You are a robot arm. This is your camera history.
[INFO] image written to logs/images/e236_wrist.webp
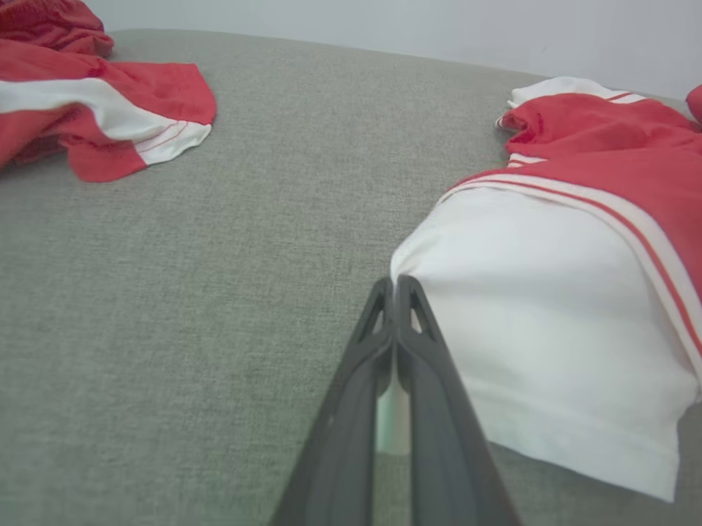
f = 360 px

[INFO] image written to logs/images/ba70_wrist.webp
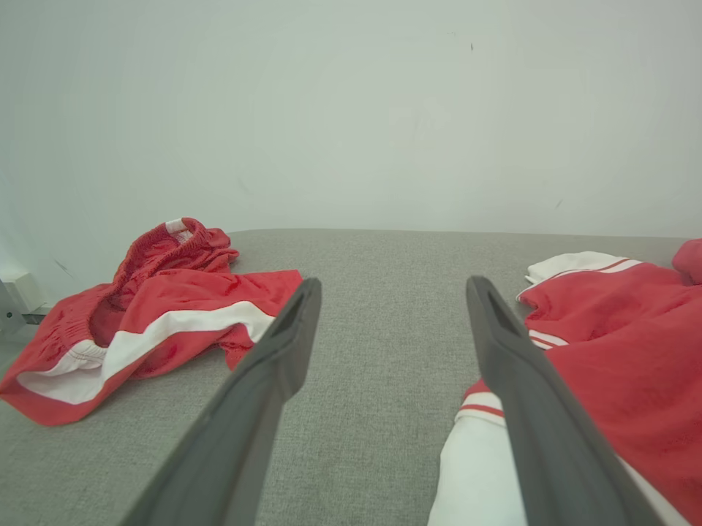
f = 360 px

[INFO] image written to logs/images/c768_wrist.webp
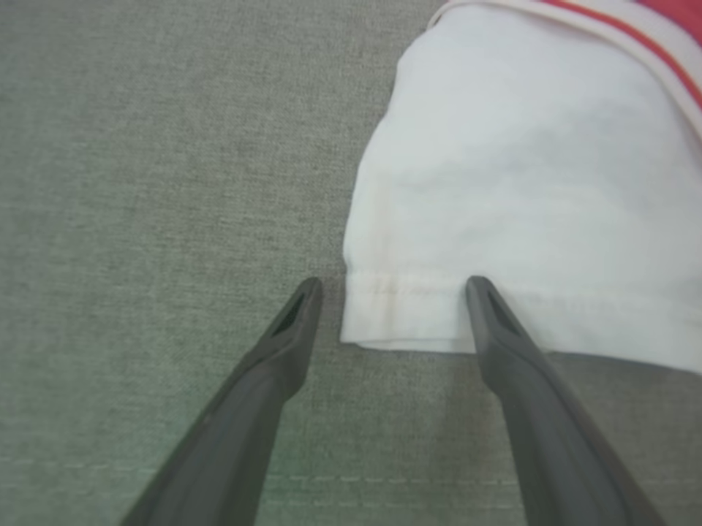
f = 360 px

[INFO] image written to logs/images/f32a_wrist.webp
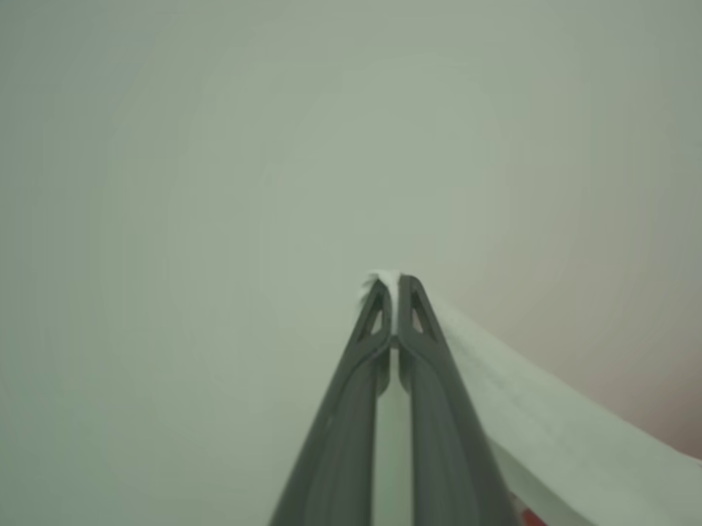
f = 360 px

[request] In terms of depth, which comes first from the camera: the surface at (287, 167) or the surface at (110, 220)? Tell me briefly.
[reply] Looks like the surface at (110, 220).
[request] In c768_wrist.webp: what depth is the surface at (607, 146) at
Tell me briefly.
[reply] It's roughly 0.096 m from the lens.
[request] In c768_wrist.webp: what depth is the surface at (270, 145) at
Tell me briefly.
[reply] I'd say 0.115 m.
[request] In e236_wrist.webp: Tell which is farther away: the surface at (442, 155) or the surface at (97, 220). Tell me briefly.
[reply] Farther: the surface at (442, 155)
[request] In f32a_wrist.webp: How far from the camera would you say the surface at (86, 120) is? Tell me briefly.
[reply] I'd say 0.250 m.
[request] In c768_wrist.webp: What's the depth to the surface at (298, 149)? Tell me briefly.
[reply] 0.115 m or so.
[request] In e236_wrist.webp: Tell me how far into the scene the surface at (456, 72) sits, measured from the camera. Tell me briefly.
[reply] Depth: 0.331 m.
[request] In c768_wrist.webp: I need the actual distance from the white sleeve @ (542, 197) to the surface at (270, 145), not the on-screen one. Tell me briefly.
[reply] It comes to 0.085 m.
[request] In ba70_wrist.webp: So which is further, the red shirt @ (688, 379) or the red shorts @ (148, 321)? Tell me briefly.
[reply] Probably the red shorts.
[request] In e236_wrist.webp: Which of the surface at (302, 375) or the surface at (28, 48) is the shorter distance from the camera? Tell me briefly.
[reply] The surface at (302, 375), by the look of it.
